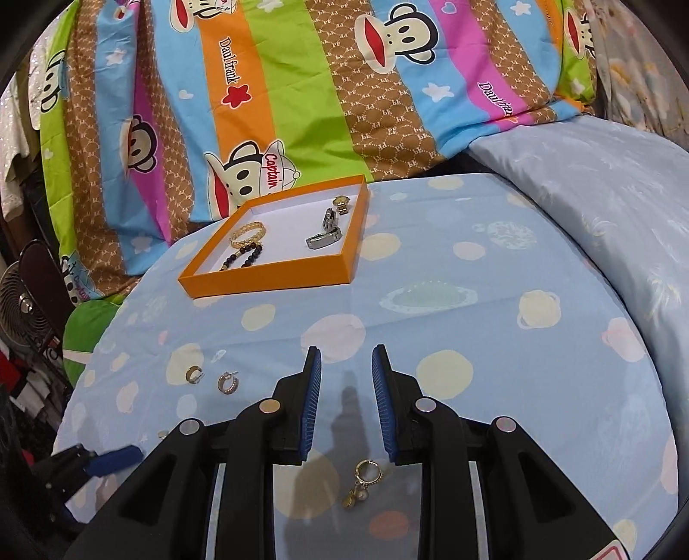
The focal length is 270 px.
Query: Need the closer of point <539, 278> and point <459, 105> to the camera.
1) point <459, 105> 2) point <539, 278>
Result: 2
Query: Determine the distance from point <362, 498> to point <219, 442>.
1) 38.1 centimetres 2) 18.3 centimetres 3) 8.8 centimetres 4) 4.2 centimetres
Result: 3
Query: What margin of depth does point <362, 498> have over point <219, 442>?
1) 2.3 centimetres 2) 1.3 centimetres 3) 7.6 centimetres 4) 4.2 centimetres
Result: 4
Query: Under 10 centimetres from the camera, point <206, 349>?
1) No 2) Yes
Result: 1
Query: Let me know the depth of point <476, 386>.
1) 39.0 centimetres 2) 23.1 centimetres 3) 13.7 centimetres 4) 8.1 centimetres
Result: 3
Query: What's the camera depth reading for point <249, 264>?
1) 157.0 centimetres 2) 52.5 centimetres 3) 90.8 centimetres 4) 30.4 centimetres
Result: 4
